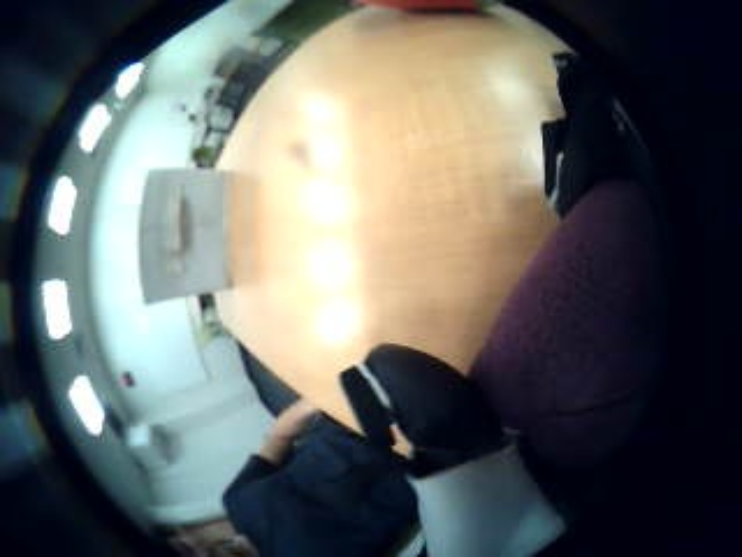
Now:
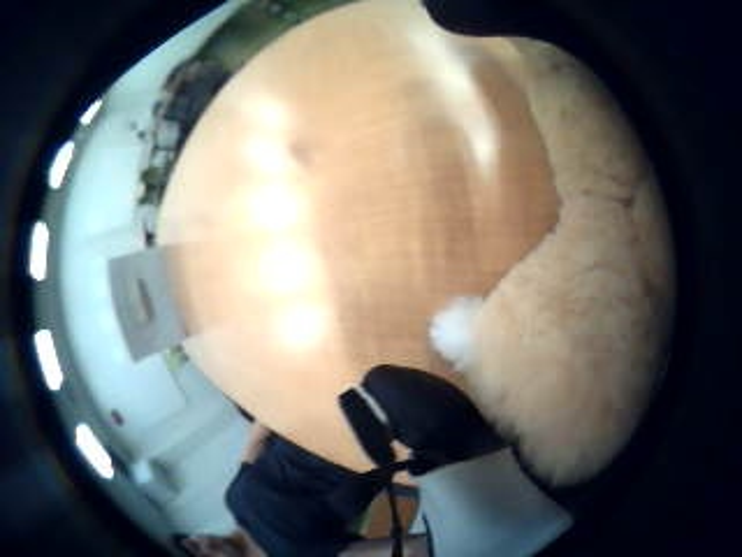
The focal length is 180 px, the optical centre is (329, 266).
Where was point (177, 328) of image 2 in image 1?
[223, 278]
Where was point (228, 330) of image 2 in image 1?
[376, 230]
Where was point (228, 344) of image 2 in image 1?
[358, 267]
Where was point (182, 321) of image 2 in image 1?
[231, 270]
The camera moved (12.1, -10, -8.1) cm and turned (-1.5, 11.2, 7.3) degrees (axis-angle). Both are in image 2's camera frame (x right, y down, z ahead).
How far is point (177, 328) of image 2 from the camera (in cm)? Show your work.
In image 1: (223, 278)
Lens distortion: too large to triangulate
Depth by eye ~ 31.0 cm
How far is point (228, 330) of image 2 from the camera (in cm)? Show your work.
In image 1: (376, 230)
Lens distortion: too large to triangulate
Depth by eye ~ 18.3 cm
